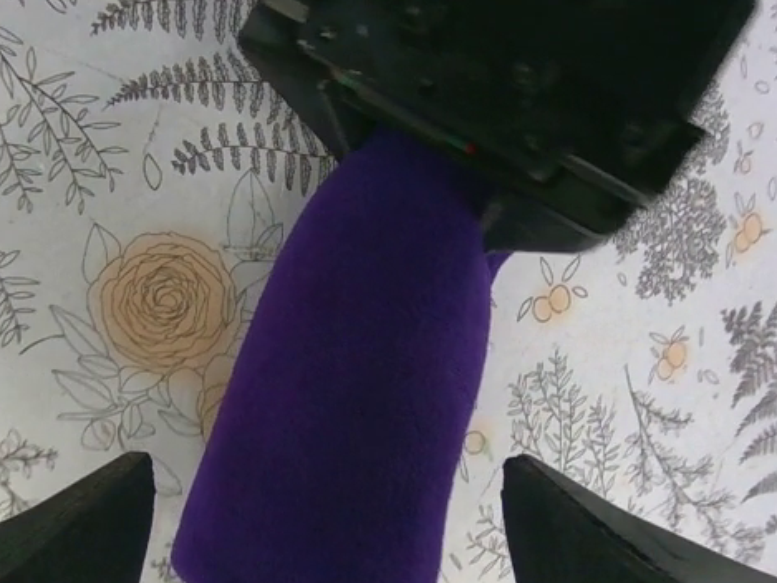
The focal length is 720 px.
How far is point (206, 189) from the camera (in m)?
0.200
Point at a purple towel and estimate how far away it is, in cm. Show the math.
Position in the image: (310, 532)
Edges: (238, 357), (469, 419)
Span in the image = √((469 − 238)² + (419 − 357)²) = 239 px
Physical span ≈ 5.6 cm
Depth = focal length × physical span / span in the image = 720 × 5.6 / 239 = 16.9 cm
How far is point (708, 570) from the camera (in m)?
0.086
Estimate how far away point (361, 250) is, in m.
0.159
